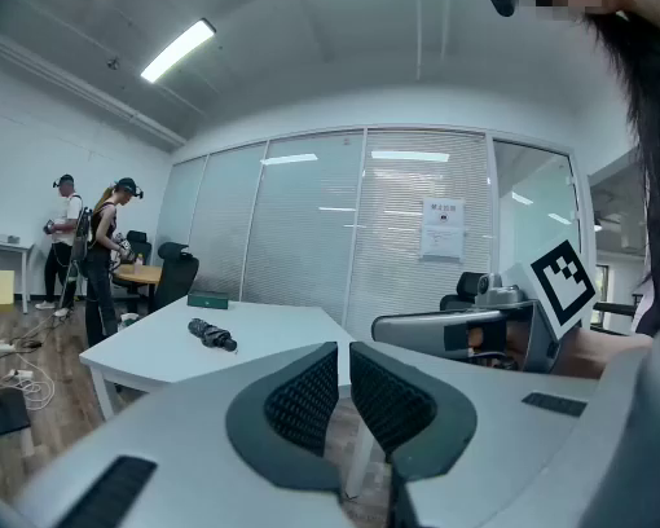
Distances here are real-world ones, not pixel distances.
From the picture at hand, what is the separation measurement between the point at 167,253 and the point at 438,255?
2.03 metres

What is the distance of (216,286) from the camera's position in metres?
2.01

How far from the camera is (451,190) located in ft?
4.21

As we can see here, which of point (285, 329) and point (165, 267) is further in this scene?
point (165, 267)

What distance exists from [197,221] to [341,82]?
2.38 meters

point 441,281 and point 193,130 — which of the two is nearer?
point 441,281

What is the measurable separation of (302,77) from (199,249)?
97.07 inches

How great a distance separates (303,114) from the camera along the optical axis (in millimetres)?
1752

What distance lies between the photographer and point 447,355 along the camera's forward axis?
0.13 meters

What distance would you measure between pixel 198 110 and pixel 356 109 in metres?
2.33

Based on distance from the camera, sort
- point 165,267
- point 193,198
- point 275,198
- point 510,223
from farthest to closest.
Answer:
point 193,198, point 275,198, point 165,267, point 510,223

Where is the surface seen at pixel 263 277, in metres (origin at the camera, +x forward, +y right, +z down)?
(1.803, -0.627, 0.132)

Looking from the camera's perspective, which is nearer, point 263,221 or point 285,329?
point 285,329

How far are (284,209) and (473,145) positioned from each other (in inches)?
69.79

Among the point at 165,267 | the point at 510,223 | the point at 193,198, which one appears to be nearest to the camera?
the point at 510,223

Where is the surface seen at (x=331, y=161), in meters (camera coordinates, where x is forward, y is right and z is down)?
(1.628, 0.010, -0.932)

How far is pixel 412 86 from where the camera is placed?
1.38 meters

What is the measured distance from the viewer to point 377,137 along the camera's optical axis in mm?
1495

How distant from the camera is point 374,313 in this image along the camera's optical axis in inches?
57.23

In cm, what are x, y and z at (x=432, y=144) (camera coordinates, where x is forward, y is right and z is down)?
(133.2, 85.7, -99.9)

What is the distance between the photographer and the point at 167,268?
1365 mm

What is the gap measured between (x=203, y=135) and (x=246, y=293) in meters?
2.48

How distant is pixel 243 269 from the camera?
6.180 feet
